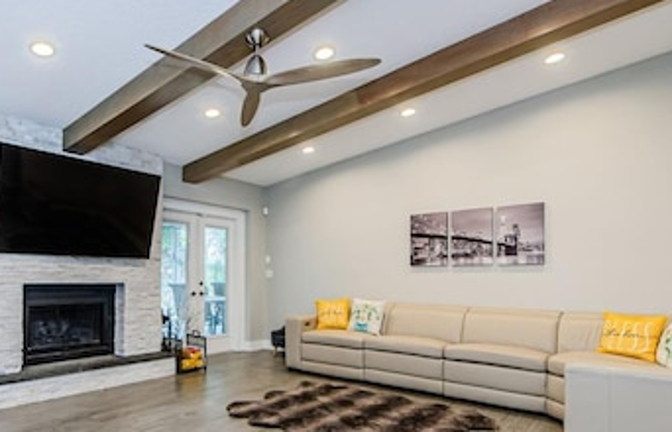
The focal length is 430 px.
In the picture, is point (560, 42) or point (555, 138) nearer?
point (560, 42)

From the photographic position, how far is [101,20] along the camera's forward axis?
2720 millimetres

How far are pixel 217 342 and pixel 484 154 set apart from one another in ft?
14.2

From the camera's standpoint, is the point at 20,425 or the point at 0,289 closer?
the point at 20,425

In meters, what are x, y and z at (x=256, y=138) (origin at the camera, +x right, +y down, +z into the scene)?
(-1.00, -0.87, 5.16)

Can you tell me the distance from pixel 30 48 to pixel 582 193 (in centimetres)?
509

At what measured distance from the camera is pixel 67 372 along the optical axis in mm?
3609

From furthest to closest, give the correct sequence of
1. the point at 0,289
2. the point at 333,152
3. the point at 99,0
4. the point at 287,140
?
the point at 333,152 → the point at 287,140 → the point at 0,289 → the point at 99,0

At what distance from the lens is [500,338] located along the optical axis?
4.87 meters

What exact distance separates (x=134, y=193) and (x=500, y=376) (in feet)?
13.5

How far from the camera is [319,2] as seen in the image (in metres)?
2.70

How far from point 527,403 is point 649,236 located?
191 cm

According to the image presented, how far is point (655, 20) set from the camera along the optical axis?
171 inches

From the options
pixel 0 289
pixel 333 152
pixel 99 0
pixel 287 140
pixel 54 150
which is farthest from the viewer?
pixel 333 152

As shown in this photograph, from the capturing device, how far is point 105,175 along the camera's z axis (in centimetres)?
430

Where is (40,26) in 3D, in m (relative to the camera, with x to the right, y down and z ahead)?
(-1.94, -1.24, 2.66)

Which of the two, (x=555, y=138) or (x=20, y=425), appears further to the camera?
(x=555, y=138)

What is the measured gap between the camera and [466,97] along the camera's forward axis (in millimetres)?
5147

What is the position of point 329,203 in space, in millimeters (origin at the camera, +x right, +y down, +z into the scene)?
(-219, -136, 6679)

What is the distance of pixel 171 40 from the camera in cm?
305

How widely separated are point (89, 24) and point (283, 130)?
2.47 m

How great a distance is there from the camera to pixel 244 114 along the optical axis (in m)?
3.42

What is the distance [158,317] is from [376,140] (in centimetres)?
355
